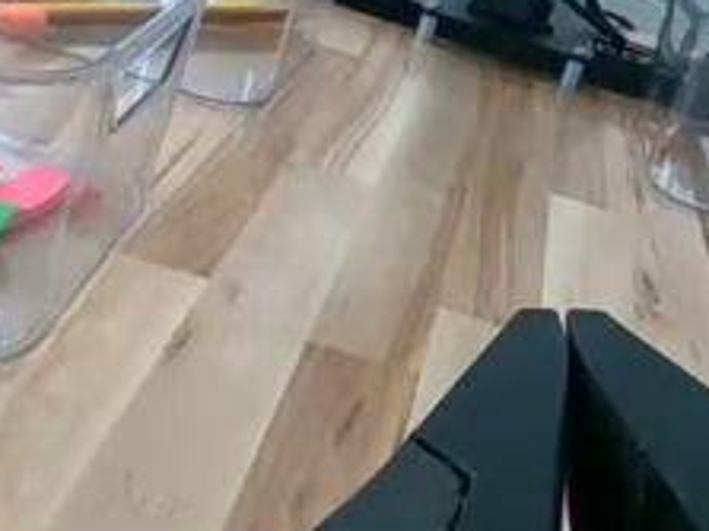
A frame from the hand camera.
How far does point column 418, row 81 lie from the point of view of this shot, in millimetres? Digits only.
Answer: 648
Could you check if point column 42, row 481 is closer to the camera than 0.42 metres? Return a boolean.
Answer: true
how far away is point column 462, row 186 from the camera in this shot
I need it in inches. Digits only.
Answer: 21.2
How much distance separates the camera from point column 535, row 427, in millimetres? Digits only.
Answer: 77
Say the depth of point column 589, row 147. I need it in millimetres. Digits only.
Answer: 621
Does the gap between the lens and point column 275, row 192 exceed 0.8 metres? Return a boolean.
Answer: false
